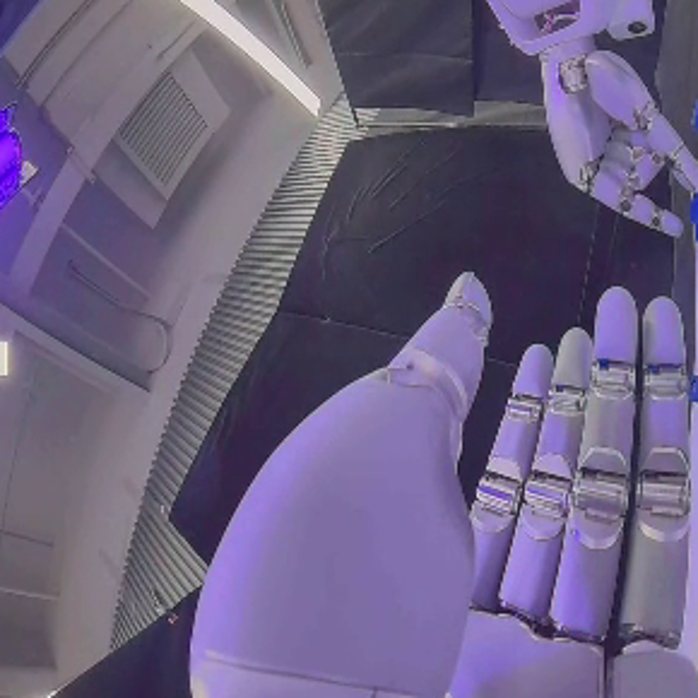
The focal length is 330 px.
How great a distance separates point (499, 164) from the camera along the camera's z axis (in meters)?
0.973

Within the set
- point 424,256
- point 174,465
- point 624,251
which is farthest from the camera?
point 174,465

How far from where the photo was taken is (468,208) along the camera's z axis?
0.968 m

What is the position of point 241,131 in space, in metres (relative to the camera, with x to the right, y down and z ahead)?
(-0.877, -1.352, 2.402)

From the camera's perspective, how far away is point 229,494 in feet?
3.573

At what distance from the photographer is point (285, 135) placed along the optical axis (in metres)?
2.078

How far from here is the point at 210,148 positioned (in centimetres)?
240.8

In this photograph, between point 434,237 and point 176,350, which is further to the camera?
point 176,350

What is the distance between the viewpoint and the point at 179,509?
1226 mm

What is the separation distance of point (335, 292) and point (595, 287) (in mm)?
814

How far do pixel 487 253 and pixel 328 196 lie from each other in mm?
787

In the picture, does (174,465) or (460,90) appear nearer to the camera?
(460,90)

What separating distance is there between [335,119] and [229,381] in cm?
131.3

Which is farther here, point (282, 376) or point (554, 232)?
point (282, 376)

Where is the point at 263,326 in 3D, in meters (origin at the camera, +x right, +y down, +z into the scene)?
(-0.377, -0.086, 1.459)

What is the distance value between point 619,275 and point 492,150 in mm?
600

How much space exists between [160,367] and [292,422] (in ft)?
4.171

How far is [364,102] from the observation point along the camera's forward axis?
1.369 meters

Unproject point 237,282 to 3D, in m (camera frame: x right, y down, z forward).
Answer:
(-0.591, -0.284, 1.718)

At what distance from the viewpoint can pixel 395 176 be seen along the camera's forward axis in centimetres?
121.1

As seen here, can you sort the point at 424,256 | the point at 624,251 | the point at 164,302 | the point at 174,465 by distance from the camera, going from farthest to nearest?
the point at 164,302
the point at 174,465
the point at 424,256
the point at 624,251

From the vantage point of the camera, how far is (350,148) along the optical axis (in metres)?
1.474

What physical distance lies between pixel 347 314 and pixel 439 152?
1.968ft
